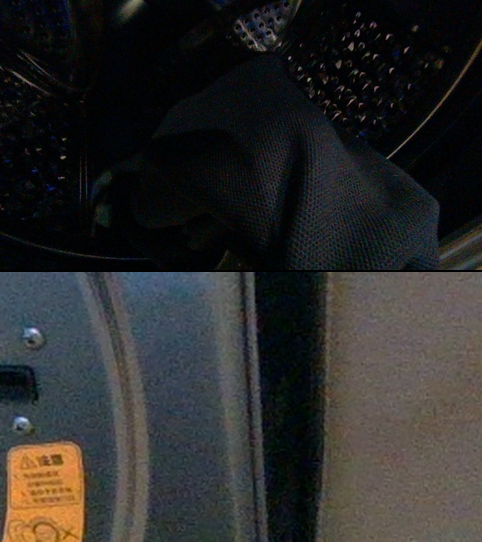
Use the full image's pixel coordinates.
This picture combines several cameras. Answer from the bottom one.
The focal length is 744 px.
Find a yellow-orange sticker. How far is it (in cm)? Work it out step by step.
Position in the image: (45, 502)
Edges: (6, 503), (84, 503)
Span in pixels = 84 - 6 = 78 px
True span: about 3.4 cm
Depth = focal length * true span / span in pixels = 744 * 3.4 / 78 = 32.4 cm
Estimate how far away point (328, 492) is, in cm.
30.9
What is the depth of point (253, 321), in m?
0.268
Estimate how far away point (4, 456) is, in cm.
29.5
